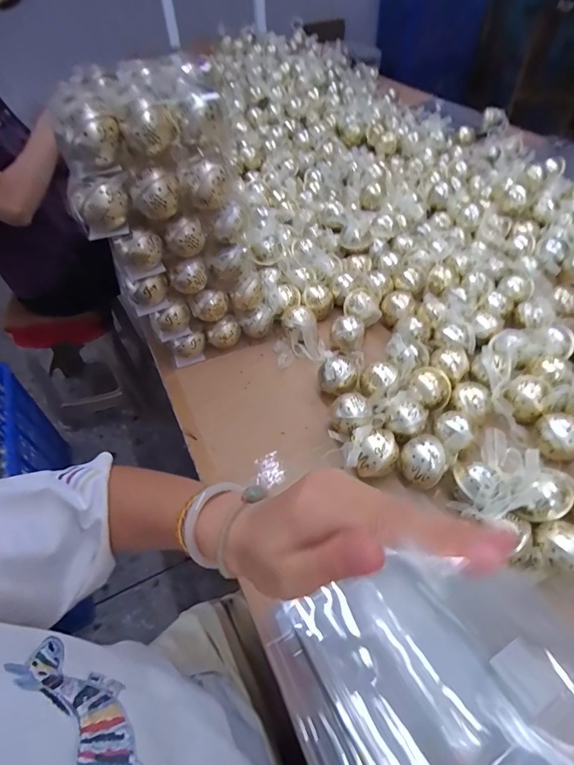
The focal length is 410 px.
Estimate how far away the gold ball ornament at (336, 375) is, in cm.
56.8
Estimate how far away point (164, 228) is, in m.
0.486
